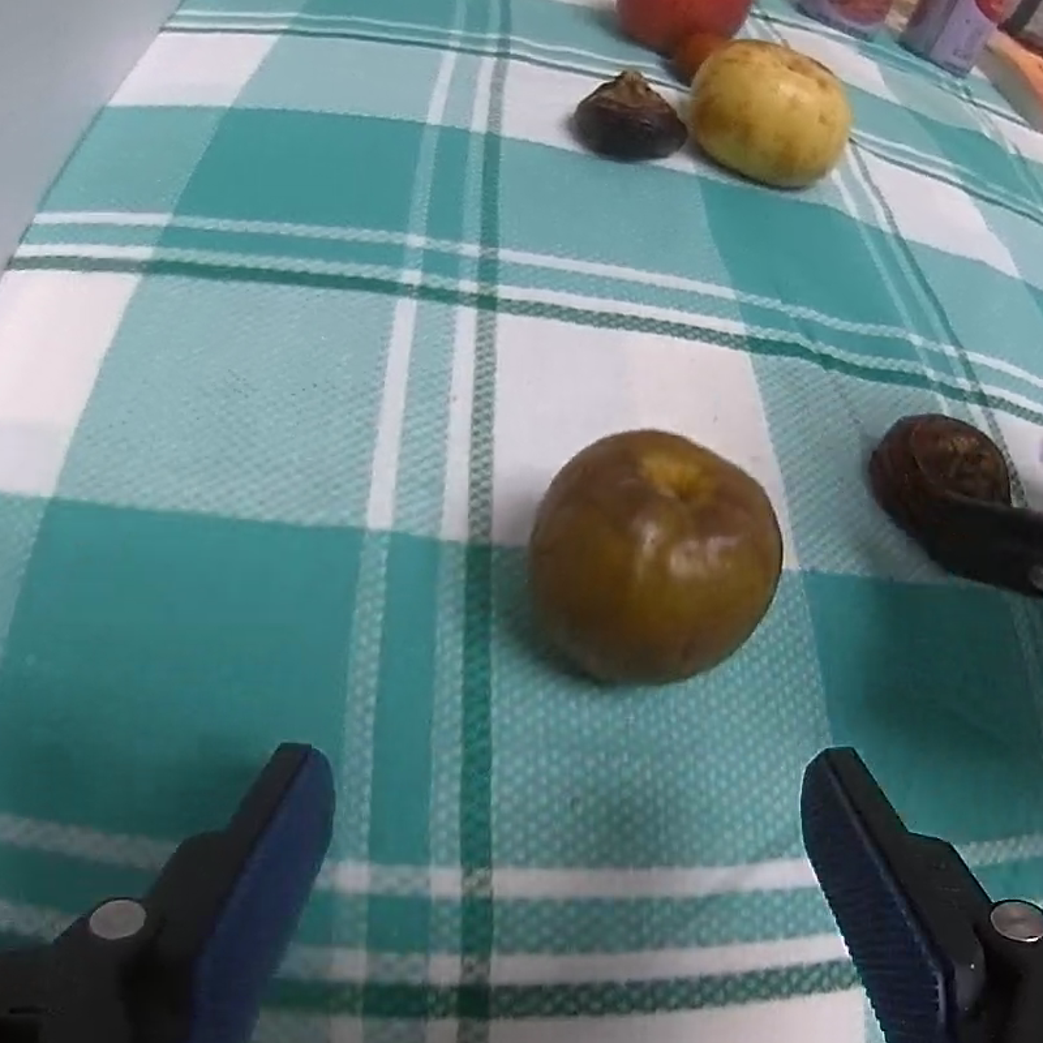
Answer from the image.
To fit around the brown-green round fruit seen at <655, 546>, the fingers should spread 46 millimetres.
